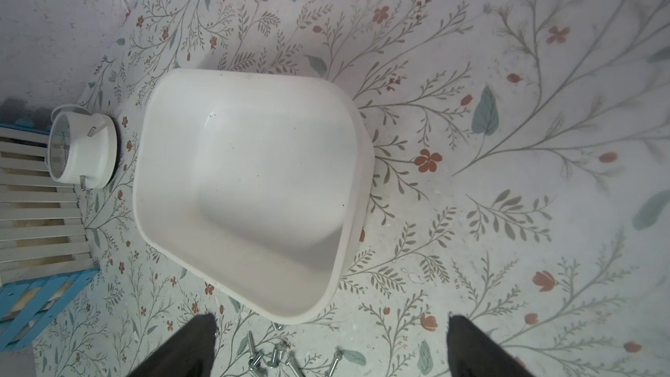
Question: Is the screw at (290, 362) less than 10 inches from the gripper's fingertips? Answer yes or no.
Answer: Yes.

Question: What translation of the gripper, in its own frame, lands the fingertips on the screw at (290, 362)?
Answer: Left 1.5 inches, then down 6.7 inches, then forward 3.5 inches.

